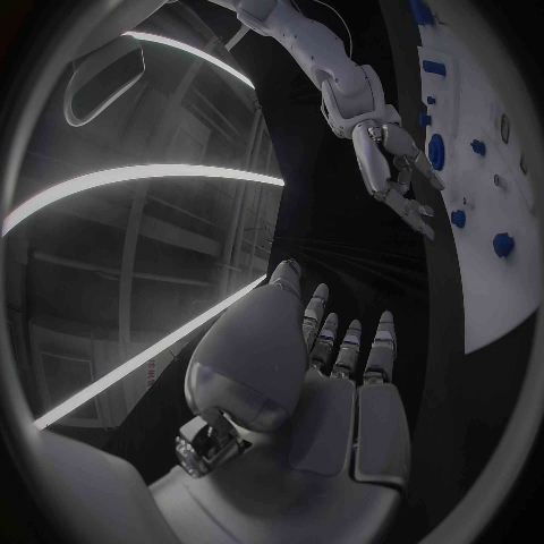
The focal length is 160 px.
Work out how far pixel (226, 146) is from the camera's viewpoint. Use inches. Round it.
Close to 94in.

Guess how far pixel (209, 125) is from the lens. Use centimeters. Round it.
207cm from the camera.

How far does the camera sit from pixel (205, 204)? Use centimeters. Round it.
Roughly 231cm.

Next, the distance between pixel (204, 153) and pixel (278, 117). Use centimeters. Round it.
Somewhere around 158cm.

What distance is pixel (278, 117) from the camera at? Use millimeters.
Depth: 1169mm.

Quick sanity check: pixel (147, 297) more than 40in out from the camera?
yes

